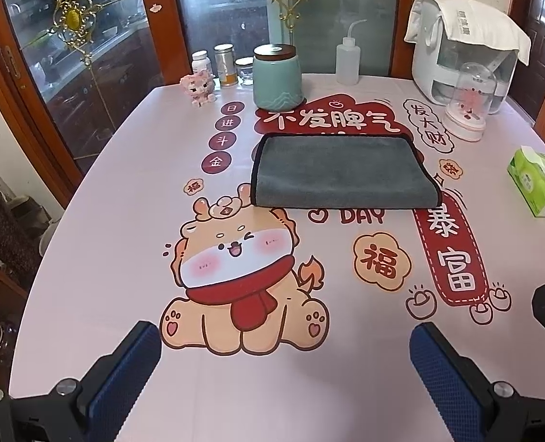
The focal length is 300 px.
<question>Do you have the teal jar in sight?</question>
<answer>yes</answer>
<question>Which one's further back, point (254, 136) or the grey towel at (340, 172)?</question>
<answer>Point (254, 136), it's more distant.</answer>
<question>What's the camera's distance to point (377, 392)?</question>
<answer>The depth is 272 mm.</answer>
